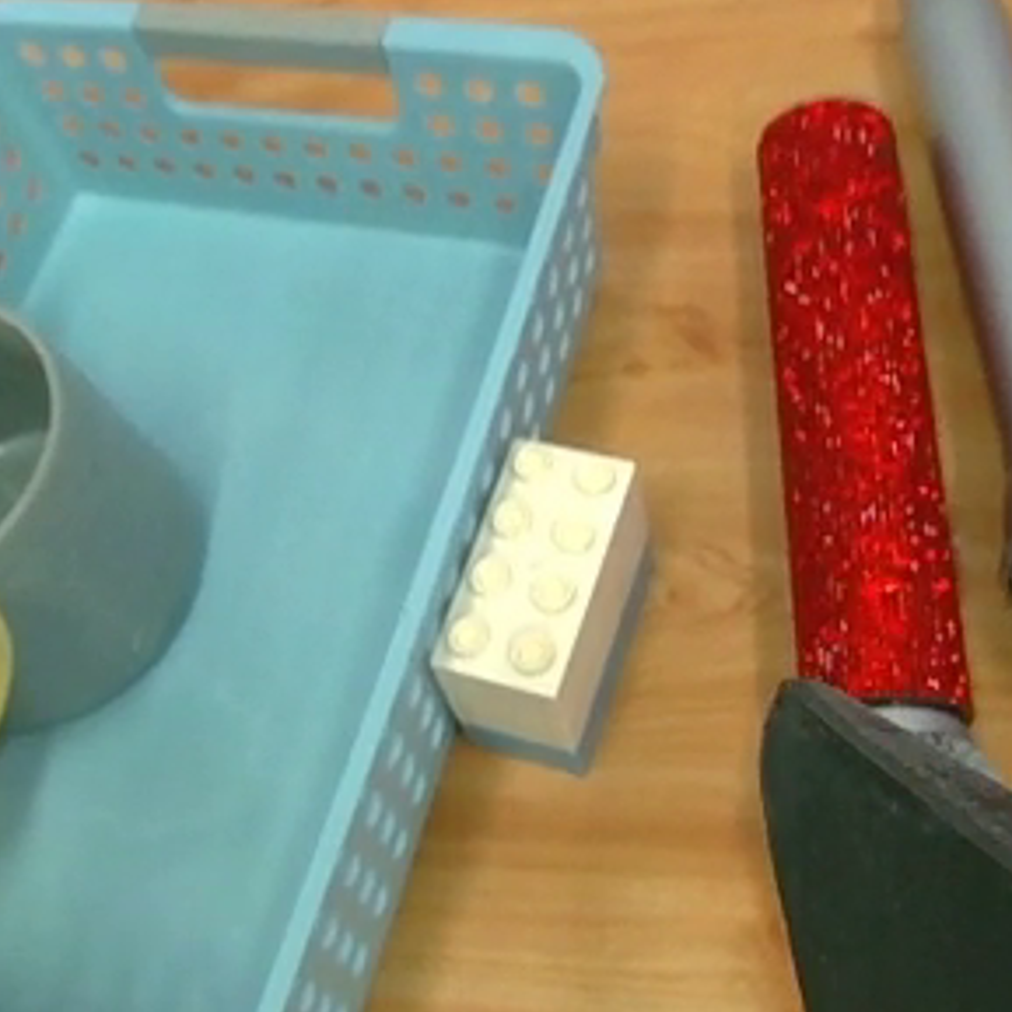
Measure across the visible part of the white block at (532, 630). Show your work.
True span ≈ 7.3 cm
Edges: (499, 737), (587, 453)
Span in pixels = √((587 − 499)² + (737 − 453)²) = 297 px
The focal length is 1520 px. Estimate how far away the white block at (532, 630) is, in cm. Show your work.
Depth = focal length × true span / span in pixels = 1520 × 7.3 / 297 = 37.4 cm
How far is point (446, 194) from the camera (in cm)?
46.1
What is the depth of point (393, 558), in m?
0.436
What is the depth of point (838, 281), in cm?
39.7
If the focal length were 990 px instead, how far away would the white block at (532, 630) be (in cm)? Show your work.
Depth = focal length × true span / span in pixels = 990 × 7.3 / 297 = 24.3 cm
